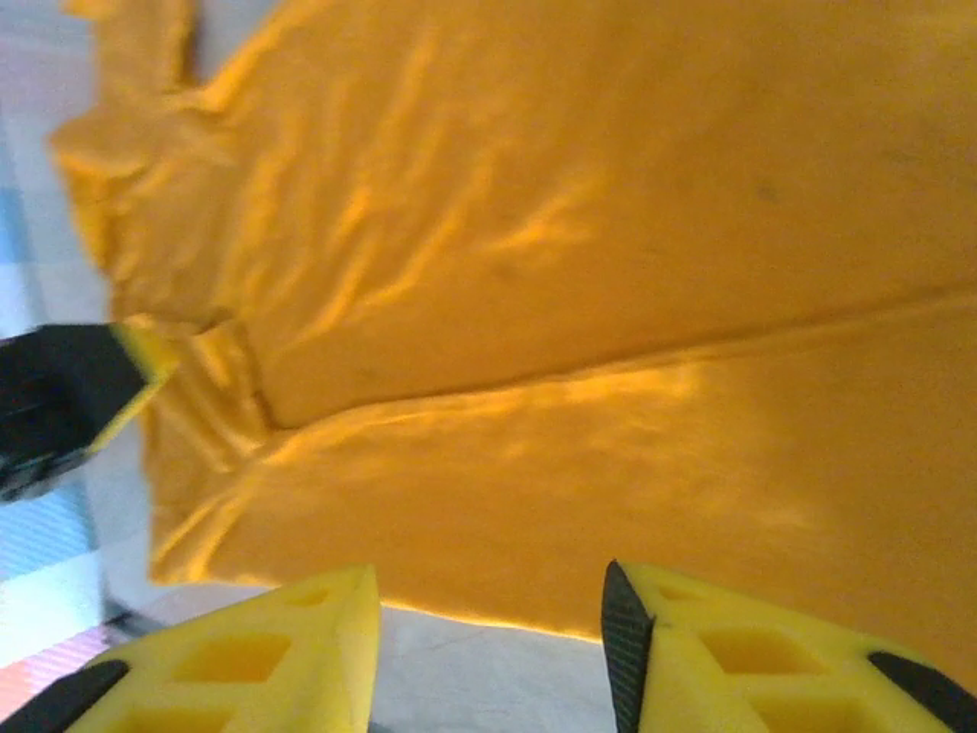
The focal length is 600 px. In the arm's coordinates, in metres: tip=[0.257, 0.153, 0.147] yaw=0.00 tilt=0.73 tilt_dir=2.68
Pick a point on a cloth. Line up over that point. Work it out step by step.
Cloth: at (538, 290)
Going straight down, the gripper lands at: (742, 425)
Gap right in the image: about -0.079 m
Gap up in the image: about 0.043 m
Image right, in the arm's axes = (cos(yaw), sin(yaw)) = (cos(0.00), sin(0.00)) = (1.000, 0.000)
Image up, in the arm's axes = (-sin(yaw), cos(yaw)) = (0.000, 1.000)
Move = gap right * image right + gap up * image up = -0.079 * (1.000, 0.000) + 0.043 * (0.000, 1.000) = (-0.079, 0.043) m
Goal = tip + move = (0.257, 0.153) + (-0.079, 0.043) = (0.178, 0.196) m
Length of the move = sqrt((-0.079)^2 + 0.043^2) = 0.090 m
Lined up before moving (within 0.02 m)? 0.090 >= 0.02, so no
